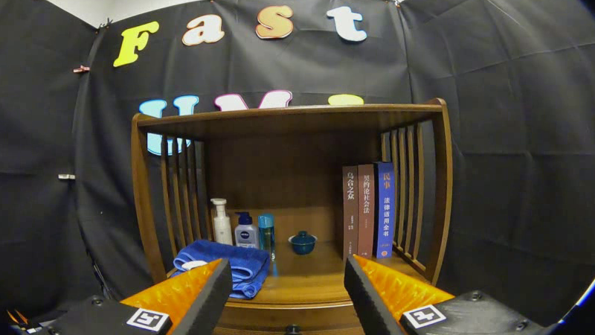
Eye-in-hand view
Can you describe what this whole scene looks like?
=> A wooden shelf unit with slatted sides stands in front of black fabric decorated with colorful letters. On it are a blue towel, a few bottles, a small teal pot and three upright books. Two gripper fingers with orange pads reach in from the bottom of the view.
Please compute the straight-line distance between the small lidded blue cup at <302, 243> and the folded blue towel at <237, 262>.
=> 7.8 inches.
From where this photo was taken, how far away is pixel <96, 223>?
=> 38.3 inches.
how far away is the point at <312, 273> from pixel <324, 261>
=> 2.8 inches.
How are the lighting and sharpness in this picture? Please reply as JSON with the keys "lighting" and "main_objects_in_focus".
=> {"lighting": "bright enough to see clearly, with a shaded shelf interior", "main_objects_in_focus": true}
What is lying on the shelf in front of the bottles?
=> A blue towel
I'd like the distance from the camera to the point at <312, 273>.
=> 19.4 inches.
